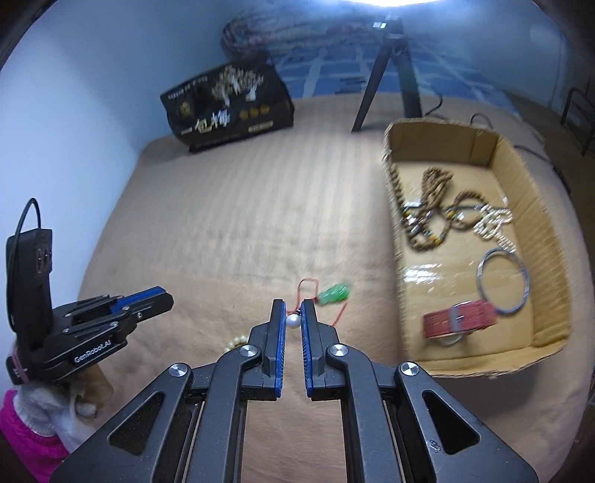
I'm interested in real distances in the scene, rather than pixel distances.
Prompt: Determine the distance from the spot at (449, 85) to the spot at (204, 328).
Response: 68.6 cm

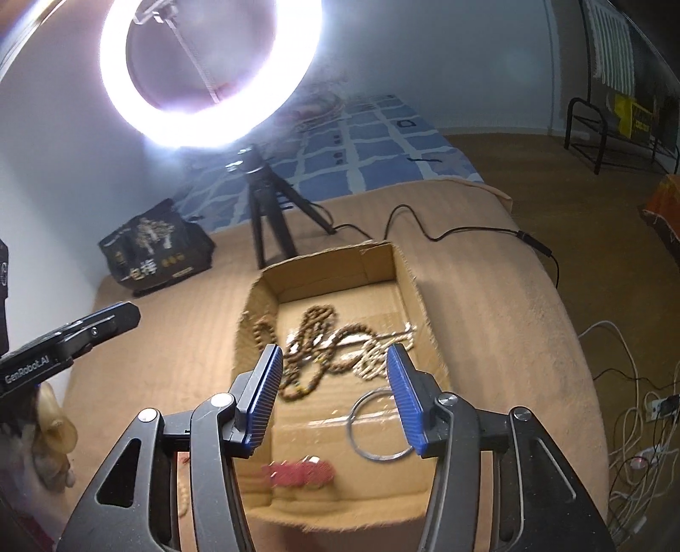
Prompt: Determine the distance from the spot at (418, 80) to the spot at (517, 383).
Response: 150.3 cm

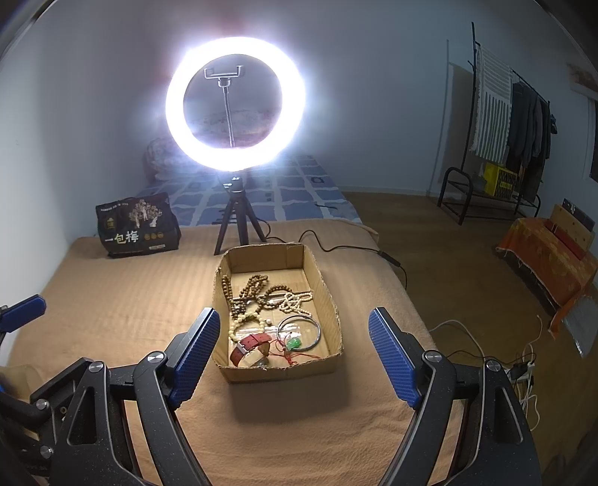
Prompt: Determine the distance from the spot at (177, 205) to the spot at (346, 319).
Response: 72.5 cm

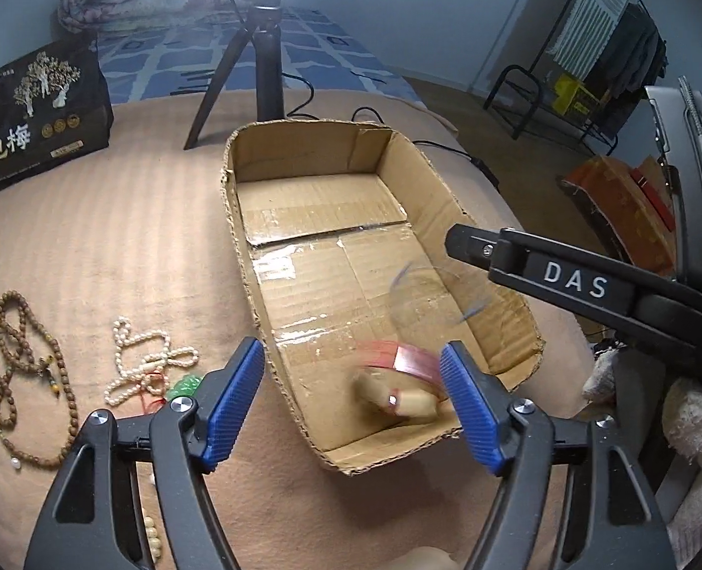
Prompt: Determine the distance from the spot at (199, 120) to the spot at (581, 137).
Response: 310.2 cm

